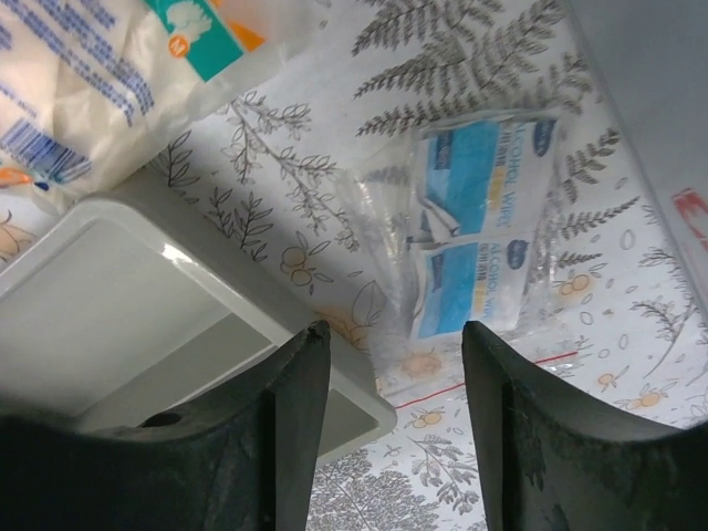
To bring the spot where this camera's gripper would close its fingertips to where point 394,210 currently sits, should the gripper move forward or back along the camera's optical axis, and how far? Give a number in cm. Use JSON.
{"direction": "forward", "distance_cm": 3.0}

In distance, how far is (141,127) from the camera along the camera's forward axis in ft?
0.470

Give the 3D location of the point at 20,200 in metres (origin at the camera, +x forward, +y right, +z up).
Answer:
(0.170, -0.111, 0.022)

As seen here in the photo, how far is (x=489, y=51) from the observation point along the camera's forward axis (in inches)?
5.72

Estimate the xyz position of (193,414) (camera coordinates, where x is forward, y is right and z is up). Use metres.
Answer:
(0.078, -0.025, -0.024)

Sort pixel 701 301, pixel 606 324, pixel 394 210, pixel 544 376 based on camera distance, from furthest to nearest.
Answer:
pixel 606 324
pixel 701 301
pixel 394 210
pixel 544 376

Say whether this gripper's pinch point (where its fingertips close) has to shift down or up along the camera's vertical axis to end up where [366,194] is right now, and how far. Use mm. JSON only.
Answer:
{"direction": "up", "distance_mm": 46}

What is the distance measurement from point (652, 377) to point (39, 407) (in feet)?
1.024

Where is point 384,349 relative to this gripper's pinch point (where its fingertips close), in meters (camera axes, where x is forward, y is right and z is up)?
(0.075, 0.001, -0.019)

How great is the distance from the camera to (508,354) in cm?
10.7

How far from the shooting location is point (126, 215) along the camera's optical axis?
0.138 meters

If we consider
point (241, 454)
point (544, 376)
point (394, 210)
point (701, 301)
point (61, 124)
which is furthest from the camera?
point (701, 301)

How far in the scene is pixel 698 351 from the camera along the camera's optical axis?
24.0cm

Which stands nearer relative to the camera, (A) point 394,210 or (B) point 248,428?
(B) point 248,428

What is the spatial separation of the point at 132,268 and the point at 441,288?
118 mm

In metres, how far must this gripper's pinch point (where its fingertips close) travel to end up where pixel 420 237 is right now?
0.043

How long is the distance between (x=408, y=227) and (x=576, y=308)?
0.098 meters

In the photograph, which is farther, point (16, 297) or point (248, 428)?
point (16, 297)

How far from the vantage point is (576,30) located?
14.2cm

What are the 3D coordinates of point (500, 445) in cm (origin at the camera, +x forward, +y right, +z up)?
(9.0, 2.9, -3.5)

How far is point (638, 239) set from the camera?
0.192 metres

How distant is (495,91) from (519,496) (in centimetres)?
12.4

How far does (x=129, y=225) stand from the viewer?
13.9 cm

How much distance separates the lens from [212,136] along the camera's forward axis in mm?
159

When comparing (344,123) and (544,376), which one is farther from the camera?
(344,123)

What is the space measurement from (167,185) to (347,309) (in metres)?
0.085

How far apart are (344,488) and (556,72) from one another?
25.9 cm
